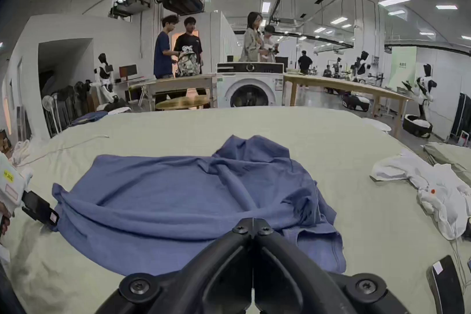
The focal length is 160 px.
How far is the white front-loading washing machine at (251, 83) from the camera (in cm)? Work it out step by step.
True size ≈ 58.3 cm
Opposite edges: (216, 85), (283, 83)
Size in the image = √((283 - 216)² + (85 - 83)²) = 67 px
Distance = focal length · true size / size in the image = 160 · 58.3 / 67 = 139.2 cm
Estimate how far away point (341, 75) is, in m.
5.470
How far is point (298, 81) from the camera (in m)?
1.351
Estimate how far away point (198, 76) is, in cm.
137.9
